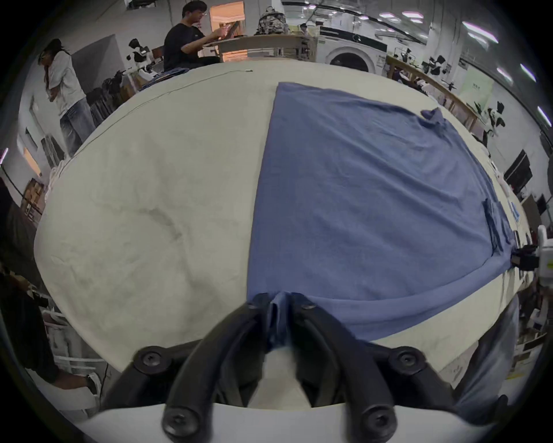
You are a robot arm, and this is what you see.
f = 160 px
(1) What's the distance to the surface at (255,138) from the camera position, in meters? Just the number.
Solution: 0.199
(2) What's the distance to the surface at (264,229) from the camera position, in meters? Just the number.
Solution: 0.158
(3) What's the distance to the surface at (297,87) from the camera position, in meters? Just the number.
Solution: 0.303
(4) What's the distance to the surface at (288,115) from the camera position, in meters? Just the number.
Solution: 0.229
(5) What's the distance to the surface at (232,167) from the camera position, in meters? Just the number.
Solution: 0.175
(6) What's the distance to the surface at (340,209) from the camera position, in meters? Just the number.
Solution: 0.170
